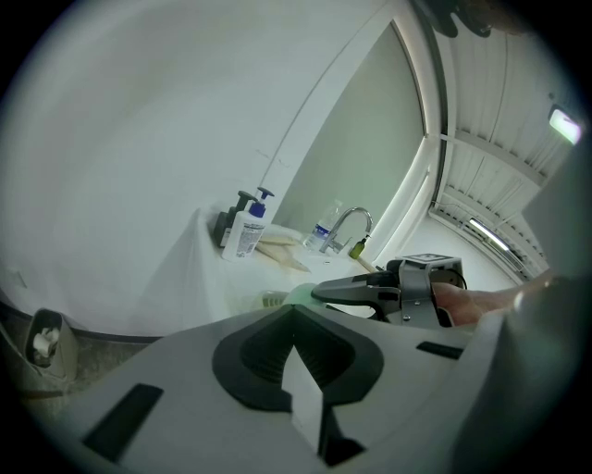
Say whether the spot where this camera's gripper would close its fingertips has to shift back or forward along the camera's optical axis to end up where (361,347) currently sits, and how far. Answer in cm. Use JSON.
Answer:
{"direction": "back", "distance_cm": 5.9}

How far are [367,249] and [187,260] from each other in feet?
5.96

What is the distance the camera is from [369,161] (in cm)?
86.8

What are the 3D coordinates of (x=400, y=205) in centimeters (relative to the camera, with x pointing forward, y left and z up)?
(144.1, -128.7, 36.6)

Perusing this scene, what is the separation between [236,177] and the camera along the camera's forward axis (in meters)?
0.34

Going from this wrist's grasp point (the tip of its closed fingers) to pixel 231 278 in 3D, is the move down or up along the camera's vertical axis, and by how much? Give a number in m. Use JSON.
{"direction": "down", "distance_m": 0.027}

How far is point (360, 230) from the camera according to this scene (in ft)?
4.54

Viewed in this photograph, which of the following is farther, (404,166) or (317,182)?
(404,166)

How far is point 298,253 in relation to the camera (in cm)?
49.0

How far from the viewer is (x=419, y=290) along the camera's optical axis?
0.10 metres

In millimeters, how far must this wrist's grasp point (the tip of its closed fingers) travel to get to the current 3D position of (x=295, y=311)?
15

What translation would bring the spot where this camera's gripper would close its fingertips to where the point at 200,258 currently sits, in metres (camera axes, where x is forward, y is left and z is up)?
(0.106, 0.173, 0.014)

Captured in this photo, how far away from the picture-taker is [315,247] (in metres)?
0.56

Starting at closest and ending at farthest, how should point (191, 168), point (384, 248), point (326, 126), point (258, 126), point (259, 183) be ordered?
point (191, 168) → point (258, 126) → point (259, 183) → point (326, 126) → point (384, 248)

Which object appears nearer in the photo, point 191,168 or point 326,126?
point 191,168

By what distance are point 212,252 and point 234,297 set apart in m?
0.10

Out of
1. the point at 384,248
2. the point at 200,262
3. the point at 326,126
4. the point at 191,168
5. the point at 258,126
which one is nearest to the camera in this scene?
the point at 200,262

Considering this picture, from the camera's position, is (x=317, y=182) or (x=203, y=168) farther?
(x=317, y=182)

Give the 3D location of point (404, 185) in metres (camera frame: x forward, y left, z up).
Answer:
(1.403, -1.346, 0.621)

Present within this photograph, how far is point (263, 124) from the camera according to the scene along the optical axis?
29.5cm

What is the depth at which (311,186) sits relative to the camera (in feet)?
2.39

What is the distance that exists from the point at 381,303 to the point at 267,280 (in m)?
0.23

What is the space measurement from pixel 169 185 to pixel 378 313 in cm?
45.3

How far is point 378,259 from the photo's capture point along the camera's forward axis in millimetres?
2404

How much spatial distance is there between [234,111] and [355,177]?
0.85m

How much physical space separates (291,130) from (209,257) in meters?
0.39

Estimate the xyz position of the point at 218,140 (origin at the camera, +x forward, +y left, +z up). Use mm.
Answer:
(265, 178, 224)
